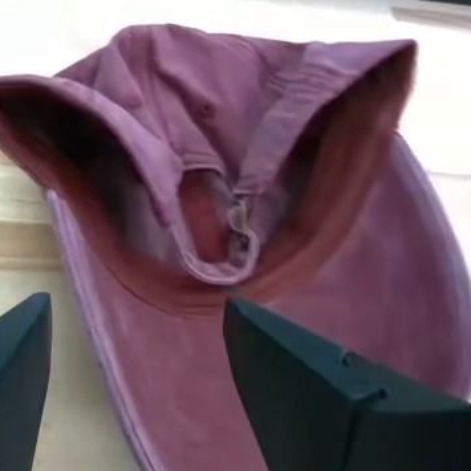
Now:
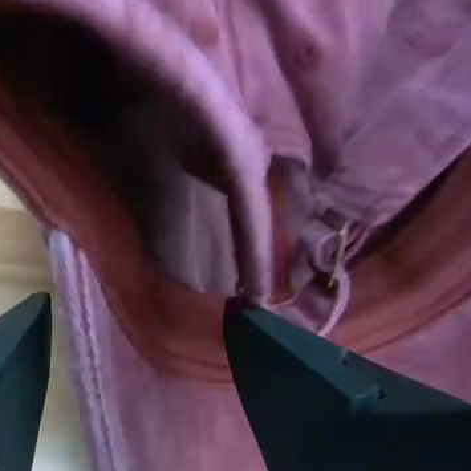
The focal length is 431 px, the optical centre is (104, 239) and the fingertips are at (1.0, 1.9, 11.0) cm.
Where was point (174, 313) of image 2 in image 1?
[145, 276]
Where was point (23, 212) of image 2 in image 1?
[40, 224]
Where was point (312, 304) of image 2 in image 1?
[237, 258]
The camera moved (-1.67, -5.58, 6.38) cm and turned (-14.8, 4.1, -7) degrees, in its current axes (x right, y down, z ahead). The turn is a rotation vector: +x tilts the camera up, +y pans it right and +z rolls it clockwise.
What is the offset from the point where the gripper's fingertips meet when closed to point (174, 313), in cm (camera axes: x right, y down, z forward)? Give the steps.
In image 1: (145, 276)
Lens distortion: small
With the camera's turn undone = (145, 276) rotated by (14.8, -4.1, 7) degrees = (116, 167)
Shift in y = 167 - 313 = -146 px
Pixels from centre = 167 - 239 = -72 px
Depth = (focal length * move down - pixels from centre * move ahead) / shift = (431 * (-5.58) - (-72) * 6.38) / (-146) = (-2404.98 - (-459.36)) / (-146) = -1945.62 / (-146) = 13.3 cm
Right of the camera = (x - centre x) * depth / focal length = (174 - 104) * 13.3 / 431 = 2.2 cm
Down from the camera = (y - centre y) * depth / focal length = (313 - 239) * 13.3 / 431 = 2.3 cm
From the fingertips = (right, down, depth) - fingertips = (2.2, 2.3, 13.3) - (1.0, 1.9, 11.0) = (1.2, 0.4, 2.3) cm
Between the fingers? no
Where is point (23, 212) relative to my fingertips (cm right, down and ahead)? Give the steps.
In image 1: (40, 224)
Lens distortion: small
With the camera's turn undone = (40, 224) rotated by (14.8, -4.1, 7) degrees = (14, 98)
Shift in y = 98 - 212 = -114 px
Pixels from centre = 98 - 239 = -141 px
Depth = (focal length * move down - pixels from centre * move ahead) / shift = (431 * (-5.58) - (-141) * 6.38) / (-114) = (-2404.98 - (-899.58)) / (-114) = -1505.4 / (-114) = 13.2 cm
Right of the camera = (x - centre x) * depth / focal length = (23 - 104) * 13.2 / 431 = -2.5 cm
Down from the camera = (y - centre y) * depth / focal length = (212 - 239) * 13.2 / 431 = -0.8 cm
From the fingertips = (right, down, depth) - fingertips = (-2.5, -0.8, 13.2) - (1.0, 1.9, 11.0) = (-3.5, -2.7, 2.2) cm
Between the fingers? no
